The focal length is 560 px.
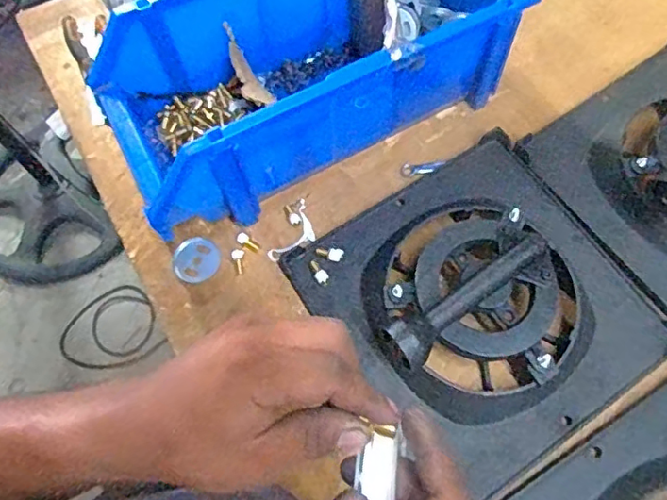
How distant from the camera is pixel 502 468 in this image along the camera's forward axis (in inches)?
21.08

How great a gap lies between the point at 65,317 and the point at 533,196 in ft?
4.21

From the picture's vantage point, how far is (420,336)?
1.592 ft

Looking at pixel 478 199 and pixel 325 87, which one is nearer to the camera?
pixel 325 87

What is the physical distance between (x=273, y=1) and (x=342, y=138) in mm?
179

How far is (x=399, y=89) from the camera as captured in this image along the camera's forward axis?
589 mm

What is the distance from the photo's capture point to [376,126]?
65.0cm

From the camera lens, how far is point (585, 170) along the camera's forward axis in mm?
627

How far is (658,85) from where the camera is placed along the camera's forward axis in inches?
26.60

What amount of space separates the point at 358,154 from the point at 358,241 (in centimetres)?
12.7

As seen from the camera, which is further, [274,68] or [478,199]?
[274,68]

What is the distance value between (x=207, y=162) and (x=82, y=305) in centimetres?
112.7

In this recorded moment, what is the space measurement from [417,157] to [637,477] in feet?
1.28

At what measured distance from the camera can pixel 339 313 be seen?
0.58 metres

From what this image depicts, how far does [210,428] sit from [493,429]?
0.35 metres

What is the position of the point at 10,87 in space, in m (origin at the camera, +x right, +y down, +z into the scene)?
(-0.976, -0.500, 1.716)

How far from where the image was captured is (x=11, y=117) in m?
1.72

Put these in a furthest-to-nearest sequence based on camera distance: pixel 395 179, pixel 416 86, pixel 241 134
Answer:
pixel 395 179 → pixel 416 86 → pixel 241 134

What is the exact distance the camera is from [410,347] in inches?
18.96

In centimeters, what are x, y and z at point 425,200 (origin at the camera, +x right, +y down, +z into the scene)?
(10.5, -5.8, 63.4)

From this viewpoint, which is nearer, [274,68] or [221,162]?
[221,162]

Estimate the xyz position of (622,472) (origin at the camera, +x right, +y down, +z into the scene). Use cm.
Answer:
(26.3, 19.9, 52.7)

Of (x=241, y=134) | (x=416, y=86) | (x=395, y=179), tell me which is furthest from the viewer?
(x=395, y=179)
